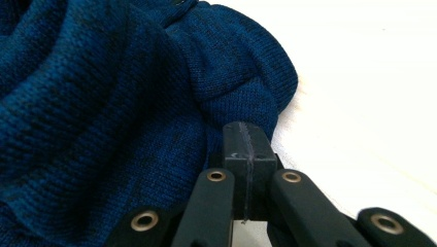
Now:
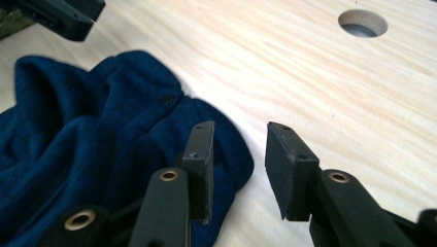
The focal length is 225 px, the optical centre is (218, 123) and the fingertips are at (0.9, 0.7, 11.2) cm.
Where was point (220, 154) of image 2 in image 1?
[256, 66]
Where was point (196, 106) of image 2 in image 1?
[217, 12]
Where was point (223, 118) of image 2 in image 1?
[253, 23]
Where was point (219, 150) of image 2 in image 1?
[253, 62]
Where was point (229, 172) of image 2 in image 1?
[269, 86]
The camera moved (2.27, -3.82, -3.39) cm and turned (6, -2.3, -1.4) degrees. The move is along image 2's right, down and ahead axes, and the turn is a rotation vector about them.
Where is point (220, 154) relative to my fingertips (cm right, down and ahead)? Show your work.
Match in image 1: (256, 66)
Lens distortion: small
Corrected for the turn = (256, 66) rotated by (-6, 2.3, 1.4) degrees = (266, 91)
Parallax in y = 91 - 154 = -63 px
Pixels from centre = 91 - 123 = -32 px
Depth = (focal length * move down - pixels from centre * move ahead) / parallax = (225 * (-3.82) - (-32) * (-3.39)) / (-63) = (-859.5 - 108.48) / (-63) = -967.98 / (-63) = 15.4 cm
Right of the camera = (x - centre x) * depth / focal length = (220 - 218) * 15.4 / 225 = 0.1 cm
Down from the camera = (y - centre y) * depth / focal length = (154 - 123) * 15.4 / 225 = 2.1 cm
From the fingertips = (right, down, depth) - fingertips = (0.1, 2.1, 15.4) - (0.9, 0.7, 11.2) = (-0.8, 1.4, 4.2) cm
Is that point where the fingertips would close? no
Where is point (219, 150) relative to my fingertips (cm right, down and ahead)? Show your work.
Match in image 1: (253, 62)
Lens distortion: small
Corrected for the turn = (253, 62) rotated by (-6, 2.3, 1.4) degrees = (263, 87)
Parallax in y = 87 - 150 = -63 px
Pixels from centre = 87 - 123 = -36 px
Depth = (focal length * move down - pixels from centre * move ahead) / parallax = (225 * (-3.82) - (-36) * (-3.39)) / (-63) = (-859.5 - 122.04) / (-63) = -981.54 / (-63) = 15.6 cm
Right of the camera = (x - centre x) * depth / focal length = (219 - 218) * 15.6 / 225 = 0.1 cm
Down from the camera = (y - centre y) * depth / focal length = (150 - 123) * 15.6 / 225 = 1.9 cm
From the fingertips = (right, down, depth) - fingertips = (0.1, 1.9, 15.6) - (0.9, 0.7, 11.2) = (-0.8, 1.2, 4.4) cm
Is that point where the fingertips would close? no
